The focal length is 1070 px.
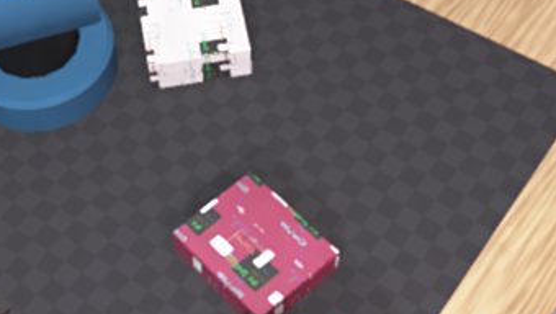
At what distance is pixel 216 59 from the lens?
76.3 centimetres

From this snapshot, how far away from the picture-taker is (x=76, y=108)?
29.41 inches

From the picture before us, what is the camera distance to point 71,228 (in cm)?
71.5

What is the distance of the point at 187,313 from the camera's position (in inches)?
26.88

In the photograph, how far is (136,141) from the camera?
0.753 m

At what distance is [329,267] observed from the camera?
688mm

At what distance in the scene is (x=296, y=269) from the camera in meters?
0.673
